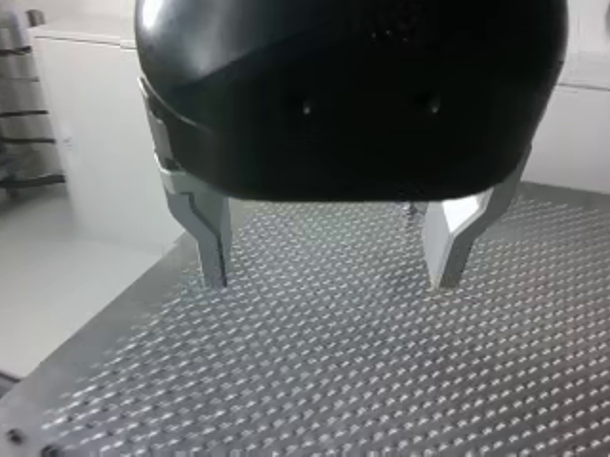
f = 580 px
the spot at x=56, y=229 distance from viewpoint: 219.2 cm
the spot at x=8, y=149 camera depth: 226.5 cm
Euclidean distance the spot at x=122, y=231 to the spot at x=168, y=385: 159.9 cm
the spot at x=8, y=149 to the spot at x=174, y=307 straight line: 198.4 cm
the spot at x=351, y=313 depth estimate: 60.9 cm
